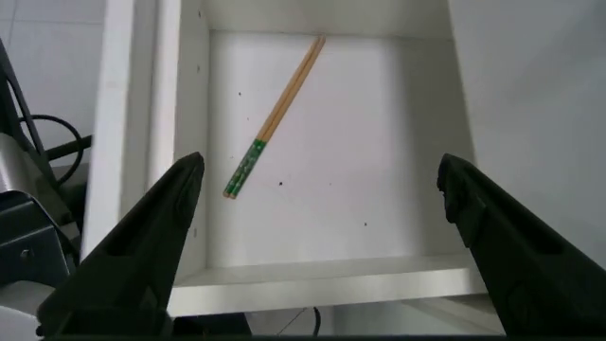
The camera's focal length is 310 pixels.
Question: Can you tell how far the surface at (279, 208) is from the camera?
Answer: Roughly 34.0 cm from the viewpoint.

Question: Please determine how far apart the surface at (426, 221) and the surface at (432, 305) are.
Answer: It's about 11.0 cm.

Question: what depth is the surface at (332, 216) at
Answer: 33.7 cm, roughly.

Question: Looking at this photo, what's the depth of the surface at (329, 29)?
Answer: About 37.8 cm.

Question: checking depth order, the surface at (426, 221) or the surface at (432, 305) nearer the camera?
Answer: That would be the surface at (432, 305).

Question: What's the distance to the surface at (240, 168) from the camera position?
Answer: Somewhere near 34.8 cm.

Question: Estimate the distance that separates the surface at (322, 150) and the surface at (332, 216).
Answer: Roughly 7.5 cm in a straight line.

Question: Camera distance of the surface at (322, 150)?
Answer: Estimated at 35.2 cm.

